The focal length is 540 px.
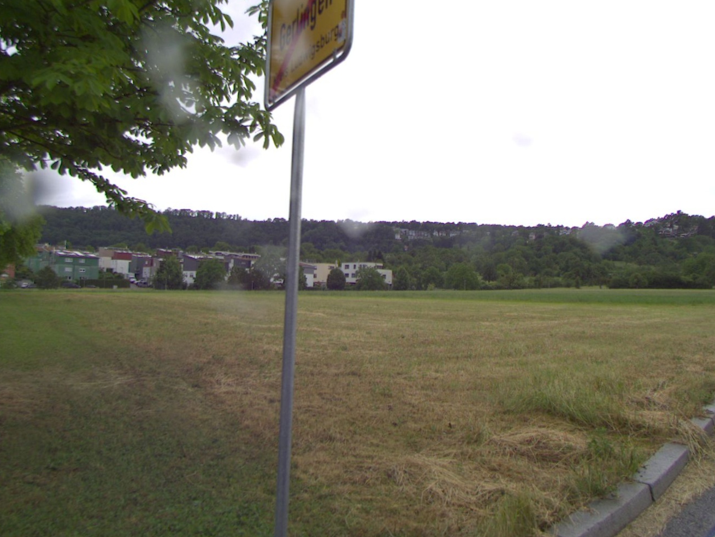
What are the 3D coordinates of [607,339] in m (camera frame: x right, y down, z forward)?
(5.27, 1.45, 12.25)

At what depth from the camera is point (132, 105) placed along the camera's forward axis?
3.53 m

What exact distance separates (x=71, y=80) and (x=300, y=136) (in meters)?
1.21

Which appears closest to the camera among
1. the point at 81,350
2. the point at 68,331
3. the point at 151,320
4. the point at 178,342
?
the point at 81,350

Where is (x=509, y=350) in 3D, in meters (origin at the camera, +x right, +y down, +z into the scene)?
(2.61, 1.36, 9.84)

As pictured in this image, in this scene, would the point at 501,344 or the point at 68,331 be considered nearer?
the point at 501,344

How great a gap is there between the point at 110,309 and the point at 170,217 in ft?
51.0

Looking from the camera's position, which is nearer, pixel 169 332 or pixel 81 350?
pixel 81 350

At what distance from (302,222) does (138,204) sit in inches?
137

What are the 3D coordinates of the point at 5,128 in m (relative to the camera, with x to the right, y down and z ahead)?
(-3.22, -1.23, 4.62)

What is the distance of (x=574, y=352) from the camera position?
993 cm

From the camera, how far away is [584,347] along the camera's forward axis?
34.6 ft

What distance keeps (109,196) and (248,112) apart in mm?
2580

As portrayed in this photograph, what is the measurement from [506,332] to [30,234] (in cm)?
2683

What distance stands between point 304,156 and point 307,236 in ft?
1.23

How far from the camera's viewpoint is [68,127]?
4.02 meters

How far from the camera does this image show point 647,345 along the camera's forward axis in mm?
11370

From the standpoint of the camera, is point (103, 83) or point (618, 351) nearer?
point (103, 83)

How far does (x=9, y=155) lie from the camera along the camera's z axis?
598cm

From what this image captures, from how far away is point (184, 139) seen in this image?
3760 mm

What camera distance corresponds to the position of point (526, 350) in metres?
9.99

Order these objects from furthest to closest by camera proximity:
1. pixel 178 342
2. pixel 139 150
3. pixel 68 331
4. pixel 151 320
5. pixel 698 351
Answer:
pixel 151 320 → pixel 68 331 → pixel 698 351 → pixel 178 342 → pixel 139 150

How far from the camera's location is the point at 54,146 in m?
4.92
